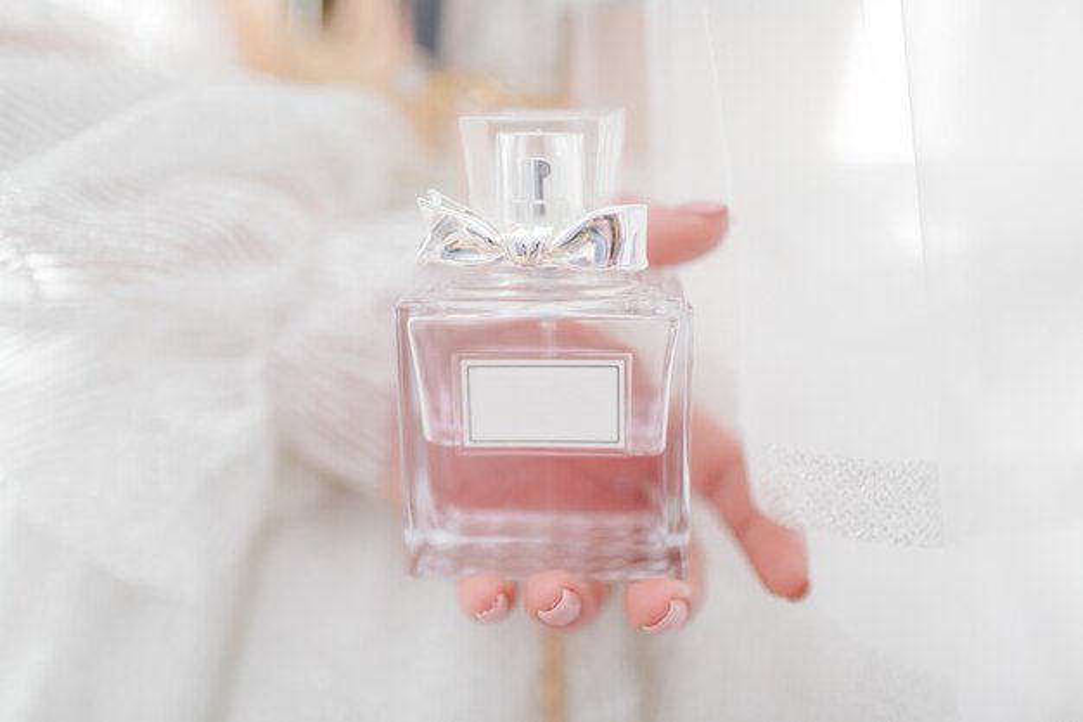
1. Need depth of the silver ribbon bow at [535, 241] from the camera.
~38.2 centimeters.
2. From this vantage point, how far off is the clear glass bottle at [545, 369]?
~38.4 centimeters.
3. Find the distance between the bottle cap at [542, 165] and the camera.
~37.9 centimeters.
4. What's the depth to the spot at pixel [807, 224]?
~38.7 centimeters.
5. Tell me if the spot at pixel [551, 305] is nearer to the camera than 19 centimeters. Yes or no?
No.
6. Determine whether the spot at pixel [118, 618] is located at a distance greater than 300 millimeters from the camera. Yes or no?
Yes.
